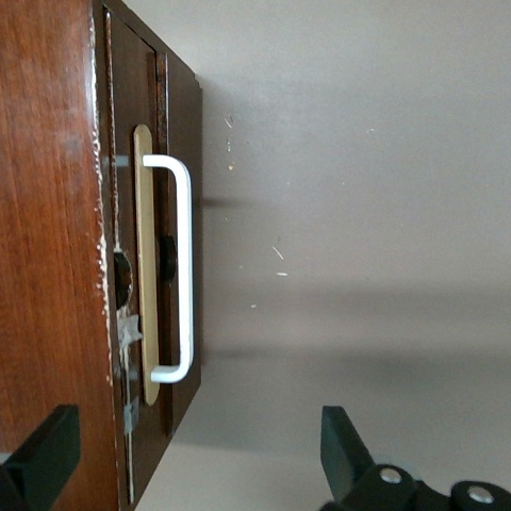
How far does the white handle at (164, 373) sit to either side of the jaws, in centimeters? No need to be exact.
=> 4 cm to the left or so.
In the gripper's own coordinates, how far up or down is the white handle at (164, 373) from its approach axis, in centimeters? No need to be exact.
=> Move the gripper 3 cm down.
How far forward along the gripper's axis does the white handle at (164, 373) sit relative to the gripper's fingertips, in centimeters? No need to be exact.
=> 14 cm forward.
